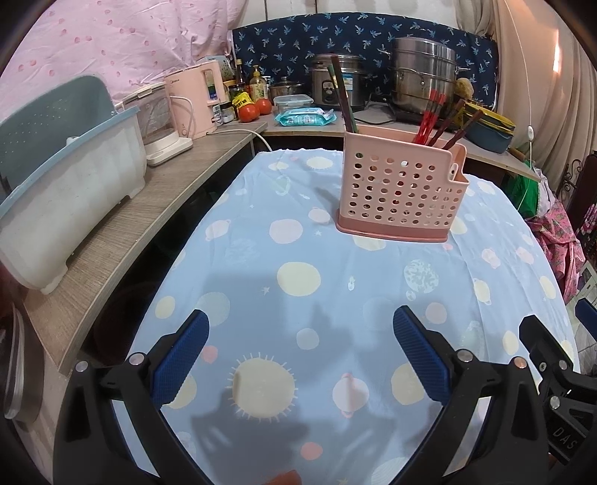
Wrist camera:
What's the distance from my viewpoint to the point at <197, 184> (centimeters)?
Its depth is about 40.6 cm.
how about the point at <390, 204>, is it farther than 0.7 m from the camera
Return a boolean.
False
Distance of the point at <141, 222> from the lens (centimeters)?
That's 31.2 cm.
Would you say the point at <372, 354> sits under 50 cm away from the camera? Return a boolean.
True
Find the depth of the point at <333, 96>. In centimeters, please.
Roughly 79.2 cm.
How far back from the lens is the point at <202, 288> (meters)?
Close to 0.271 m.
